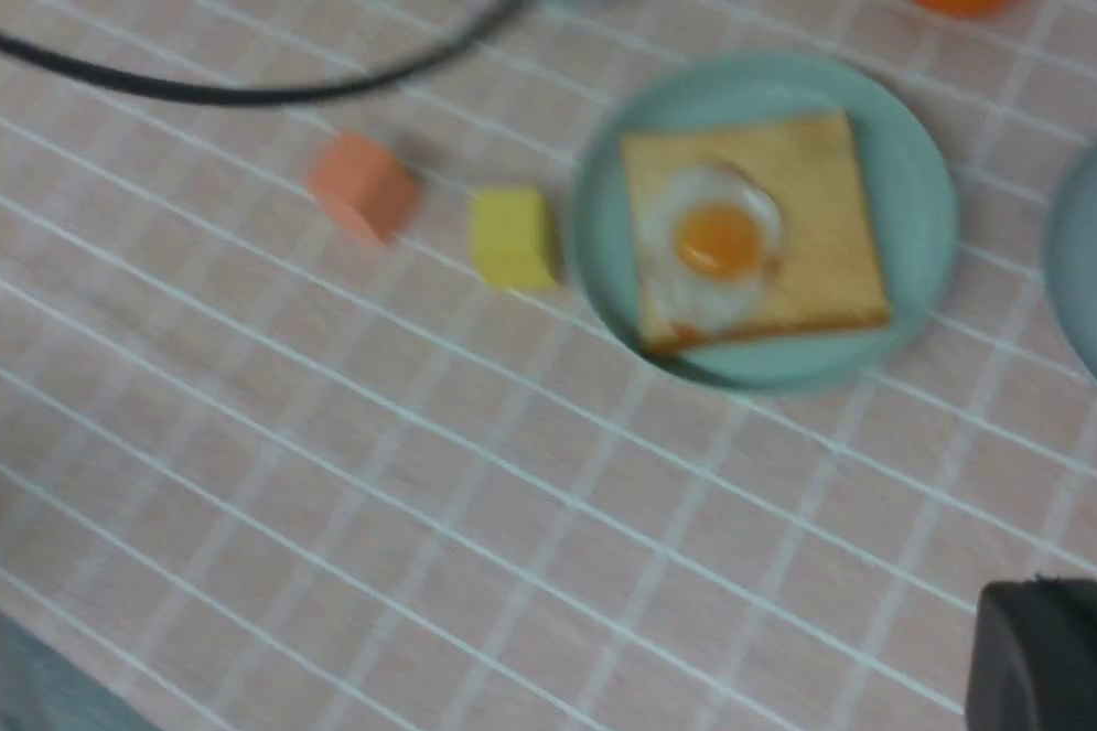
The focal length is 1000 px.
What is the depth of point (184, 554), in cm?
47.8
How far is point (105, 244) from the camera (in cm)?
54.7
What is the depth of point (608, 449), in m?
0.471
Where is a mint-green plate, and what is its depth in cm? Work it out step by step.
Pixel: (754, 86)
Edge pixels: (568, 222), (956, 222)
Apparent span = 956 − 568 = 388 px
Actual span ≈ 18.7 cm
Depth = focal length × actual span / apparent span = 1000 × 18.7 / 388 = 48.2 cm
